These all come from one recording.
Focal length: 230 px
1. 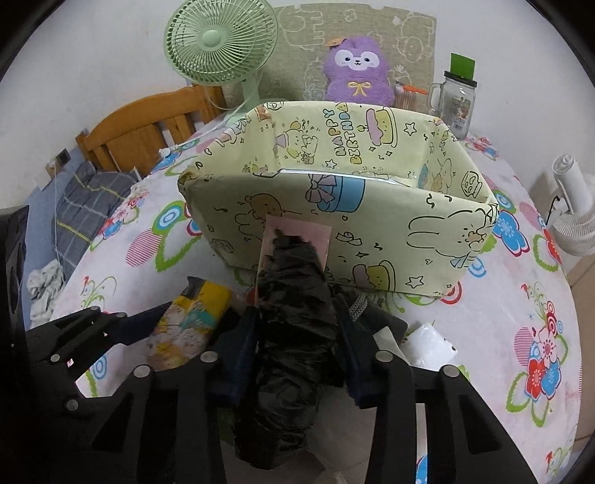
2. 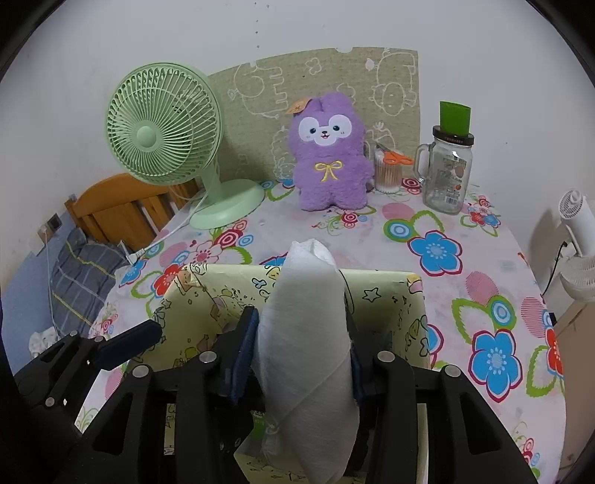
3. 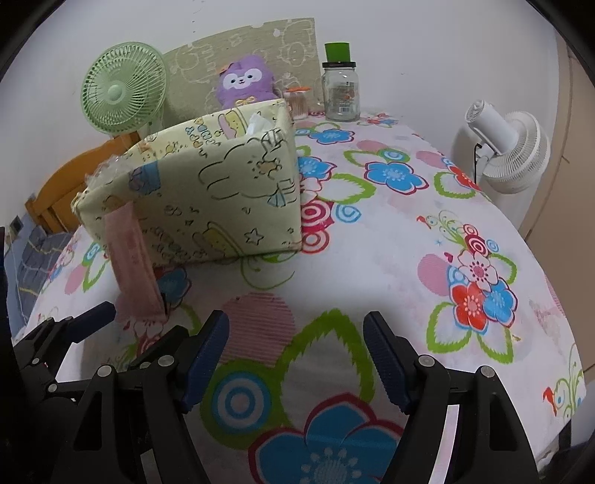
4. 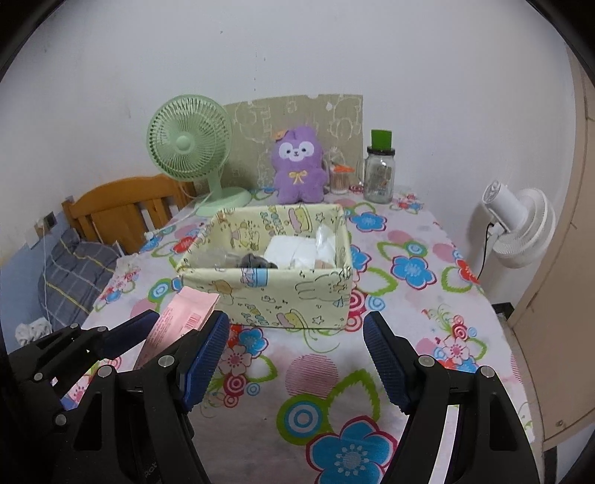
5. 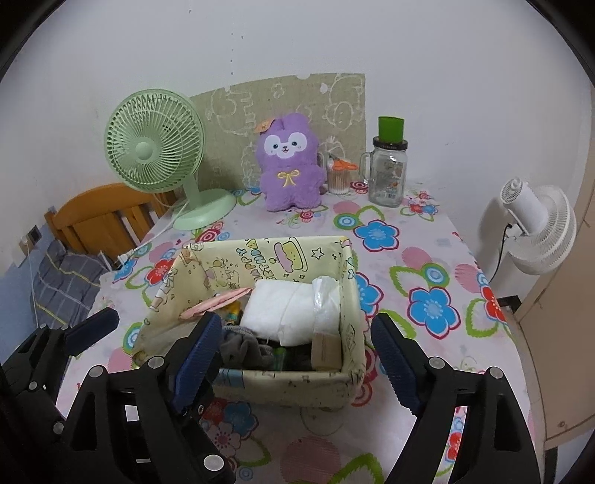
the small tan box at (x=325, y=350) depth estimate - 18cm.
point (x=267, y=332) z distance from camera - 21cm.
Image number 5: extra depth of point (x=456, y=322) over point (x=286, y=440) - 7cm.
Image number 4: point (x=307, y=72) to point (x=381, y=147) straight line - 30cm.
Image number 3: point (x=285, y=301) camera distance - 15cm.
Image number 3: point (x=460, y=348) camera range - 11cm.
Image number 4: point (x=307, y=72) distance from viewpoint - 48cm.
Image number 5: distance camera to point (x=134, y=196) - 58cm.
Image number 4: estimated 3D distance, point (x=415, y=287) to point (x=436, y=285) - 4cm.
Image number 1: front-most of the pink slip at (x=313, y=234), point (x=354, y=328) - Point (x=354, y=328).
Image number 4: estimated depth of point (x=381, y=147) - 47cm.
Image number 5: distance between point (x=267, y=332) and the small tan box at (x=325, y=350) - 6cm.
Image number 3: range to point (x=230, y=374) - 12cm.
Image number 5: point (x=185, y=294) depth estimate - 24cm.
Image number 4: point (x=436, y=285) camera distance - 31cm.
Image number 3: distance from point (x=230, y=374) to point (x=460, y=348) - 15cm.
